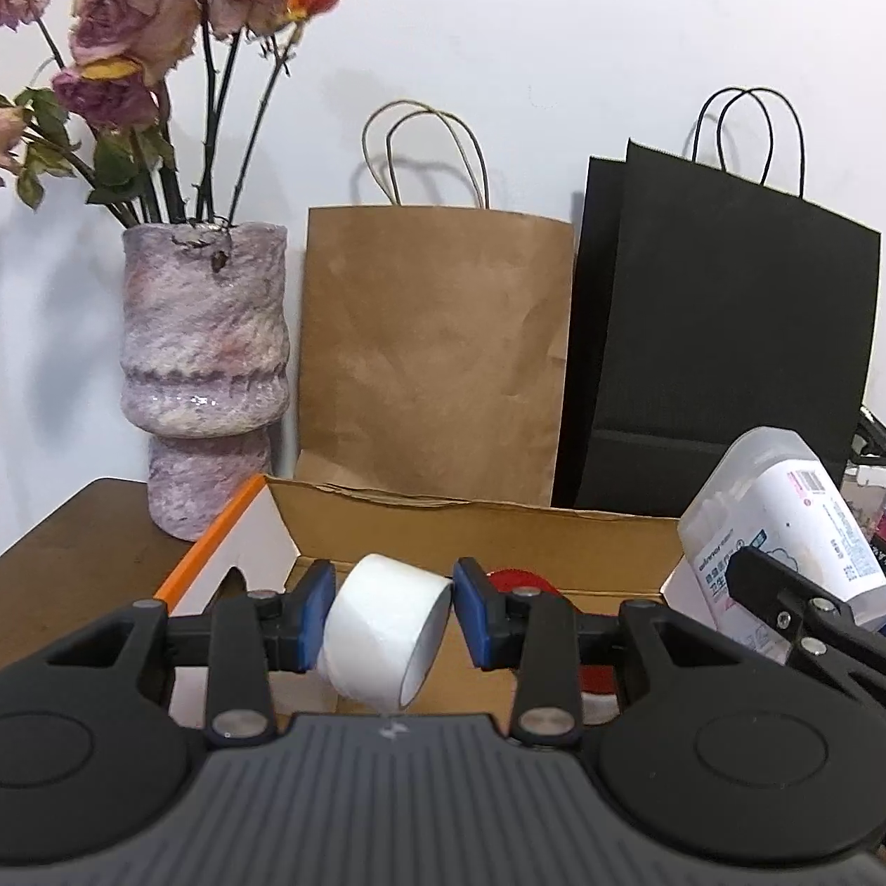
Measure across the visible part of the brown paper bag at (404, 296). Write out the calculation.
Physical size ≈ 20.4 cm
Edges: (302, 288), (569, 310)
Apparent size = √((569 − 302)² + (310 − 288)²) = 268 px
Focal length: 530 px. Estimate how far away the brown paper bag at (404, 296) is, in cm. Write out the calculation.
Distance from the camera = focal length × physical size / apparent size = 530 × 20.4 / 268 = 40.3 cm
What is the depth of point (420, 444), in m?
0.387
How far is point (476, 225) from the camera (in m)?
0.349
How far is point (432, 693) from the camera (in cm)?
26.7
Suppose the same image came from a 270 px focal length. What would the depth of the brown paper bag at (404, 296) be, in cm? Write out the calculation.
Distance from the camera = focal length × physical size / apparent size = 270 × 20.4 / 268 = 20.6 cm
